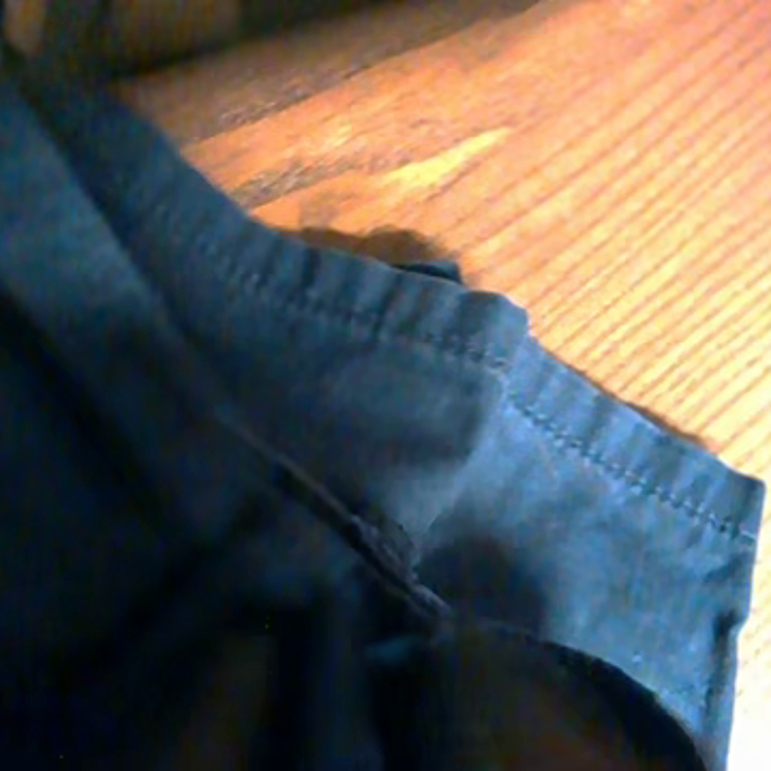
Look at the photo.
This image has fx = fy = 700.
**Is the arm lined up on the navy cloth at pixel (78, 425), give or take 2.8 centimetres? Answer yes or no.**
no

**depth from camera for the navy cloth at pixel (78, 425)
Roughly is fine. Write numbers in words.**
twelve centimetres

